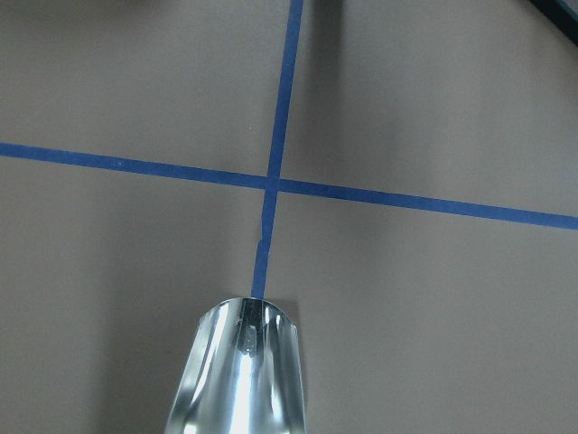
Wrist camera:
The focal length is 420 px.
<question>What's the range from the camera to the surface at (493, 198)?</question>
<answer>Around 33.3 centimeters.</answer>
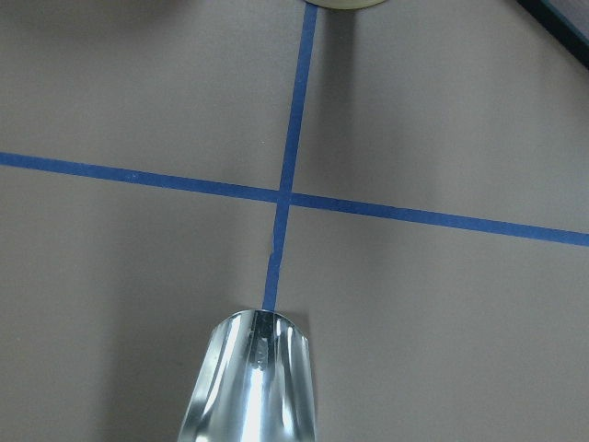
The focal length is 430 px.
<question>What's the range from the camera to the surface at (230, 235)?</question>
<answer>Around 33.6 centimeters.</answer>
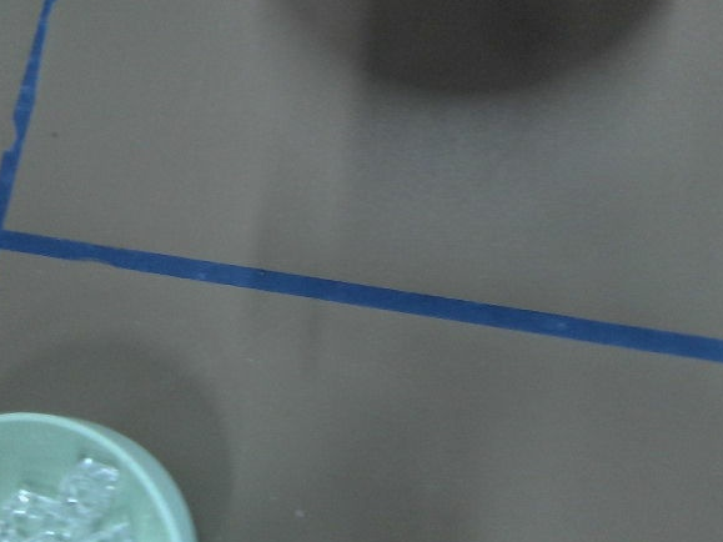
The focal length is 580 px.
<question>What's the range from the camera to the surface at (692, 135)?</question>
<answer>Around 26.5 centimeters.</answer>
